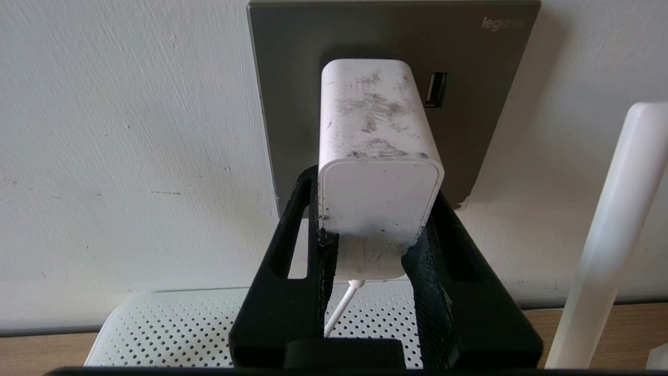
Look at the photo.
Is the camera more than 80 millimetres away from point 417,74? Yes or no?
yes
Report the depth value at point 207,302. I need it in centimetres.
19.7 centimetres
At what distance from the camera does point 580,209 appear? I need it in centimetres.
17.1 centimetres
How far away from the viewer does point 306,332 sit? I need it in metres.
0.068 metres
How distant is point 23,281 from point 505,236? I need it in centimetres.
26.8 centimetres
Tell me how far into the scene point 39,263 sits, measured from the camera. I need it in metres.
0.180 metres
